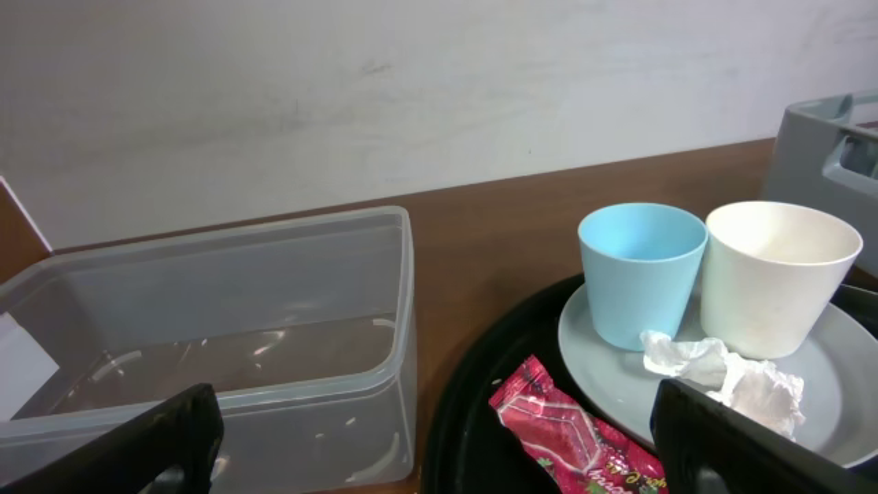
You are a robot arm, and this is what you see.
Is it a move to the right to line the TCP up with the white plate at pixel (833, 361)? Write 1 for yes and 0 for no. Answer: 1
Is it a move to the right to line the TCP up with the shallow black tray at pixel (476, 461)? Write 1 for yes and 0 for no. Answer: 1
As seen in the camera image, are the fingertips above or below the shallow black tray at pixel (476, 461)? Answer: above
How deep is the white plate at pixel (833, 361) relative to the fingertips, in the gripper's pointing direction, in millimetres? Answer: 149
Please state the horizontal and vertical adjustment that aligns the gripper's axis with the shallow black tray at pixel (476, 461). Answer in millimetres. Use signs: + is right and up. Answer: [22, -155]
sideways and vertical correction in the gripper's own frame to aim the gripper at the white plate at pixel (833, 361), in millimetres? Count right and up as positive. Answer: [250, -115]
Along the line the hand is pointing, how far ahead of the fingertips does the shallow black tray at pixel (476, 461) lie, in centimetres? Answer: 11
